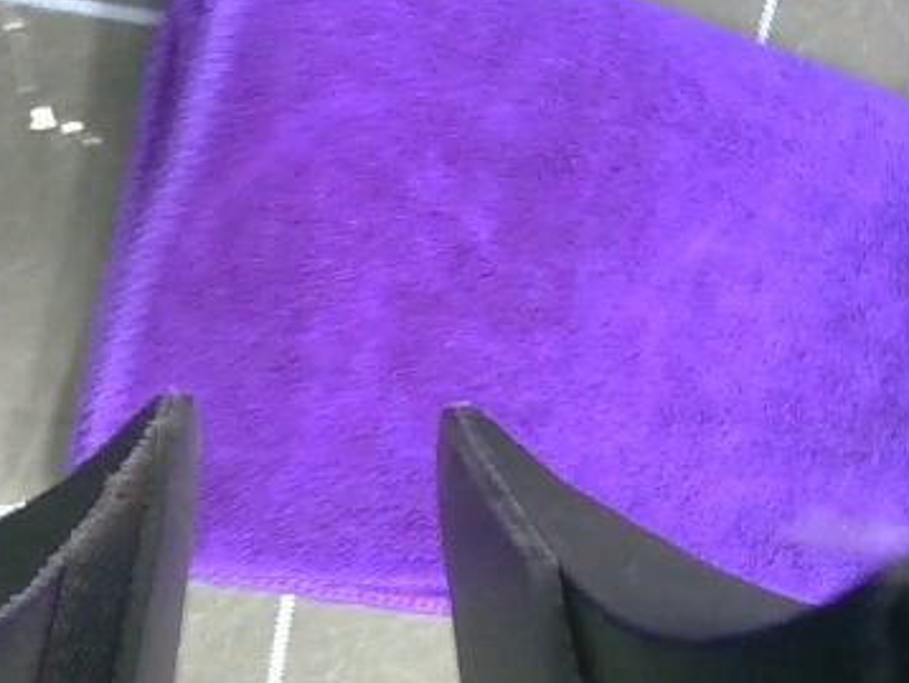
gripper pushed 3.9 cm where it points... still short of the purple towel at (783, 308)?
yes
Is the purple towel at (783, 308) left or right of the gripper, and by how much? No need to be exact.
13 cm to the right
